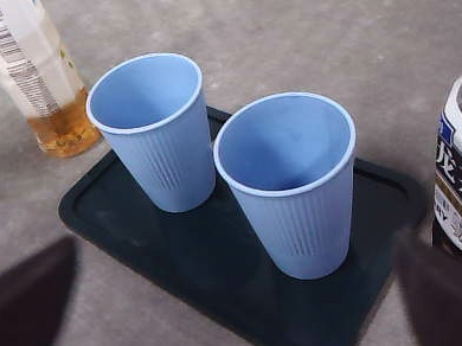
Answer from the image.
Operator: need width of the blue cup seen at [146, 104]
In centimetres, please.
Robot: 6.7 centimeters
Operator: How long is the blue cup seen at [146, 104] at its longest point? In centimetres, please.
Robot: 11.7 centimeters
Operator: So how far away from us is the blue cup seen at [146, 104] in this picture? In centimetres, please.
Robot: 40.2 centimeters
